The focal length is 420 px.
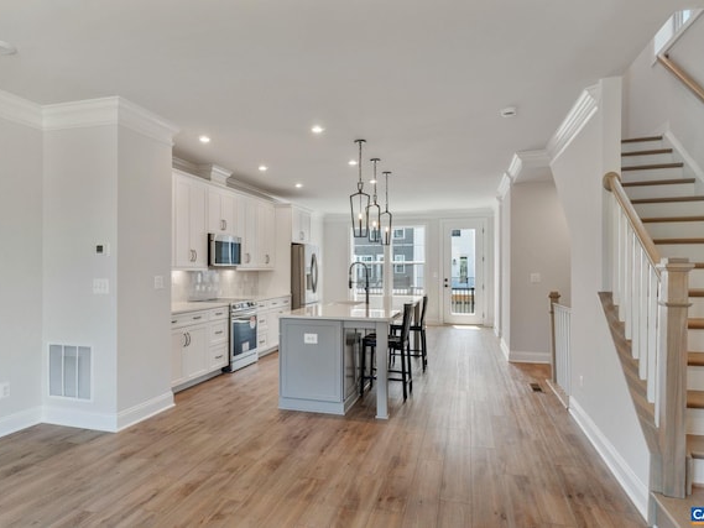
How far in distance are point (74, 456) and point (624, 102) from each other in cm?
664

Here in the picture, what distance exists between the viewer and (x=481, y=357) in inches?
243

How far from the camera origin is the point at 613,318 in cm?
286

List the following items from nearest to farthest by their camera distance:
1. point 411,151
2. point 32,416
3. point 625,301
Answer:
point 625,301 < point 32,416 < point 411,151

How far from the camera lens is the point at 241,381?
4903mm

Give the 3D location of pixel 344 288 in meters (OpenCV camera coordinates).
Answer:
(-0.19, 0.60, 10.15)

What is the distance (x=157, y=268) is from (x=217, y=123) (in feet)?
4.80

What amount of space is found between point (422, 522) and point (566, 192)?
10.8 ft

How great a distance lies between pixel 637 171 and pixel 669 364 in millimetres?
2592

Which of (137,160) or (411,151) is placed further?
(411,151)

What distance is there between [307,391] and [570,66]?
3.32 meters

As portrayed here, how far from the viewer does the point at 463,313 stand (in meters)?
9.59

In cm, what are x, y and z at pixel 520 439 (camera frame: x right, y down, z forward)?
(131, 137, 331)

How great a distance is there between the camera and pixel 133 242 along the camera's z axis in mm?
3531

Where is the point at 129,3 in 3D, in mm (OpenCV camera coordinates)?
(-1140, -1334, 2103)

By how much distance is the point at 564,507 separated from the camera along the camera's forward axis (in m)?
2.38

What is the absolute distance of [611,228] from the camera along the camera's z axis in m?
2.99

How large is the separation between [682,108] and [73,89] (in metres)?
5.32

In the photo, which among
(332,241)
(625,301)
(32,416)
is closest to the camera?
(625,301)

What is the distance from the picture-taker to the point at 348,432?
343cm

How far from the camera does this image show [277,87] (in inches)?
122

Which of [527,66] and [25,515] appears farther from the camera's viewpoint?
[527,66]

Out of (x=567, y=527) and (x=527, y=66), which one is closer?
(x=567, y=527)
